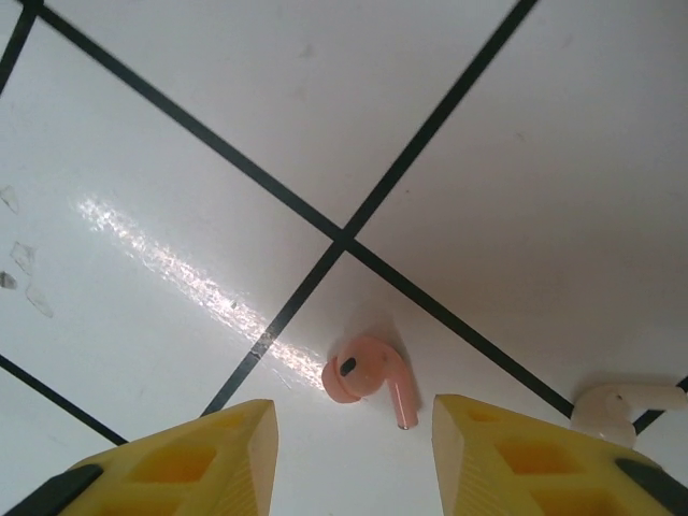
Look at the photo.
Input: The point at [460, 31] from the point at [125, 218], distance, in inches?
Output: 4.0 inches
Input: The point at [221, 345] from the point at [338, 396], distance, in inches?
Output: 1.5 inches
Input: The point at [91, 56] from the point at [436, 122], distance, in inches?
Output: 3.6 inches
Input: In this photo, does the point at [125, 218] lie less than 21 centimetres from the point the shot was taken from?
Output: yes
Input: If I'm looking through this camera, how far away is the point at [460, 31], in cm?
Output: 10.0 centimetres
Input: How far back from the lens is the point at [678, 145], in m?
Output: 0.102 metres
